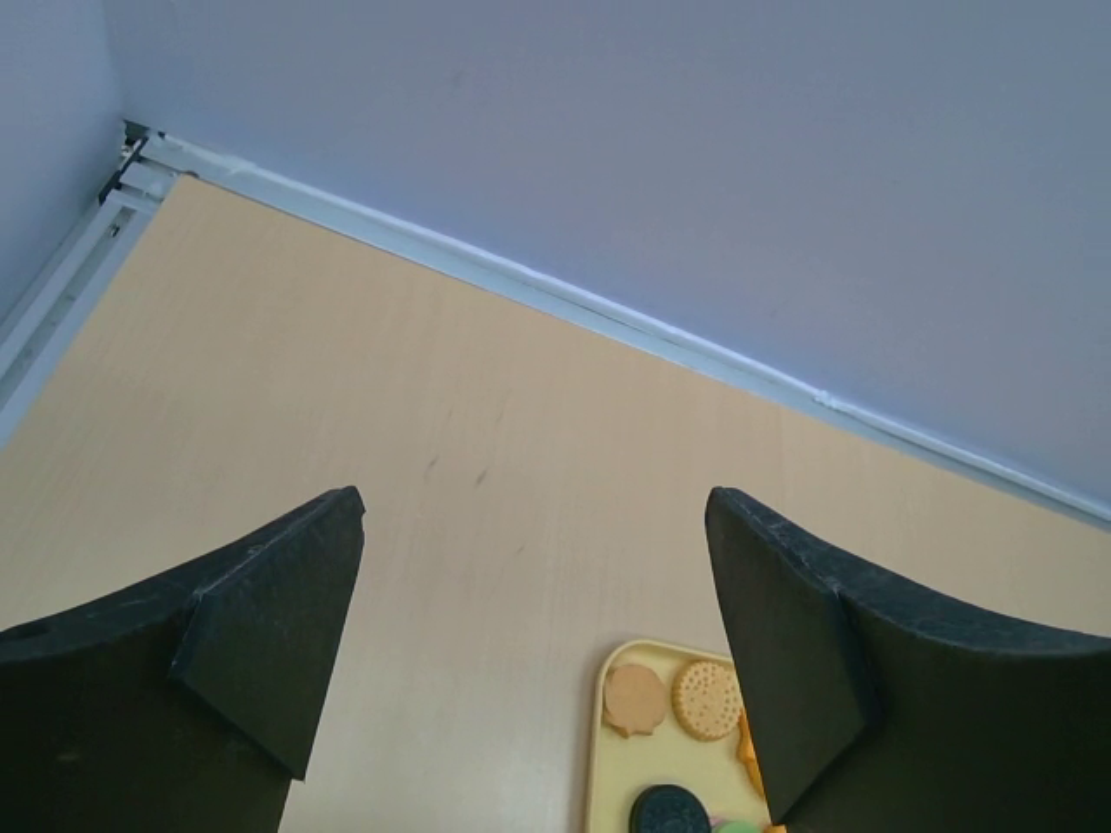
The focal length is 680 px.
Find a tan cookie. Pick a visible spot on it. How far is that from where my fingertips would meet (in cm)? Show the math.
Where the fingertips would meet: pixel (533, 500), depth ≈ 14.9 cm
Tan cookie: pixel (703, 693), depth ≈ 43.4 cm
Forward = object depth - fingertip depth = 43.4 - 14.9 = 28.5 cm
Right of the fingertips ≈ 9.8 cm
Down from the fingertips ≈ 15.5 cm
Total distance = sqrt(forward^2 + right^2 + down^2) = sqrt(28.5^2 + 9.8^2 + 15.5^2) = 33.9 cm
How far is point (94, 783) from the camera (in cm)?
6.7
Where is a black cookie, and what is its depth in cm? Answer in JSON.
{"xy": [665, 807], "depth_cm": 38.8}
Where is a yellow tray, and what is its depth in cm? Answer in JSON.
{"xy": [627, 764], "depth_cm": 40.3}
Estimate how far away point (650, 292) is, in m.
0.57
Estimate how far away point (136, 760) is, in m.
0.07
